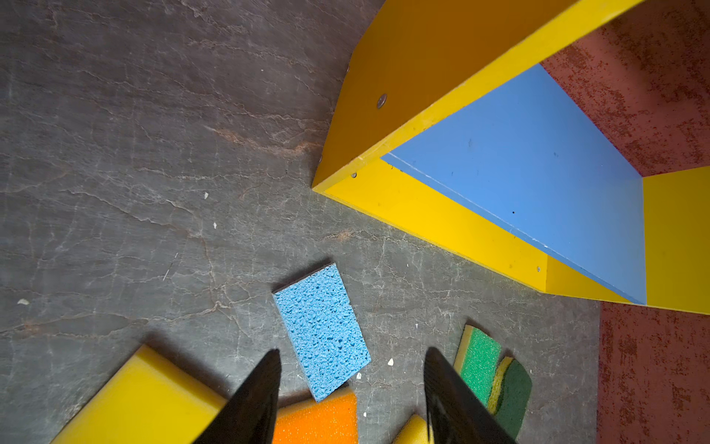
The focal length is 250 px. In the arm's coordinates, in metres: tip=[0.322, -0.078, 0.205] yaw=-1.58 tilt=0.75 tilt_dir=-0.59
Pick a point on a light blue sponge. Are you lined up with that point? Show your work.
Light blue sponge: at (311, 302)
Going straight down, the gripper lands at: (264, 297)
Gap right in the image ~ 0.048 m
Gap up in the image ~ -0.007 m
Image right, in the arm's axes = (cos(yaw), sin(yaw)) = (cos(-1.58), sin(-1.58)) = (-0.009, -1.000)
Image up, in the arm's axes = (-sin(yaw), cos(yaw)) = (1.000, -0.009)
Move = gap right * image right + gap up * image up = 0.048 * (-0.009, -1.000) + (-0.007) * (1.000, -0.009) = (-0.007, -0.048) m
Goal = tip + move = (0.322, -0.078) + (-0.007, -0.048) = (0.315, -0.126) m
Distance to move = sqrt((-0.007)**2 + (-0.048)**2) = 0.049 m
Lined up (within 0.02 m)? 0.049 >= 0.02, so no
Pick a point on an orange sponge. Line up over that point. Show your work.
Orange sponge: at (314, 423)
Going straight down, the gripper lands at: (264, 297)
Gap right in the image ~ 0.051 m
Gap up in the image ~ -0.120 m
Image right, in the arm's axes = (cos(yaw), sin(yaw)) = (cos(-1.58), sin(-1.58)) = (-0.009, -1.000)
Image up, in the arm's axes = (-sin(yaw), cos(yaw)) = (1.000, -0.009)
Move = gap right * image right + gap up * image up = 0.051 * (-0.009, -1.000) + (-0.120) * (1.000, -0.009) = (-0.120, -0.050) m
Goal = tip + move = (0.322, -0.078) + (-0.120, -0.050) = (0.202, -0.128) m
Distance to move = sqrt((-0.120)**2 + (-0.050)**2) = 0.130 m
Already lined up (within 0.02 m)? 0.130 >= 0.02, so no
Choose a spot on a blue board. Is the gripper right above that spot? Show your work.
Blue board: at (519, 156)
Going straight down, the gripper lands at: (264, 297)
Gap right in the image ~ 0.222 m
Gap up in the image ~ 0.135 m
Image right, in the arm's axes = (cos(yaw), sin(yaw)) = (cos(-1.58), sin(-1.58)) = (-0.009, -1.000)
Image up, in the arm's axes = (-sin(yaw), cos(yaw)) = (1.000, -0.009)
Move = gap right * image right + gap up * image up = 0.222 * (-0.009, -1.000) + 0.135 * (1.000, -0.009) = (0.133, -0.223) m
Goal = tip + move = (0.322, -0.078) + (0.133, -0.223) = (0.455, -0.301) m
Distance to move = sqrt(0.133**2 + (-0.223)**2) = 0.260 m
Lined up (within 0.02 m)? 0.260 >= 0.02, so no
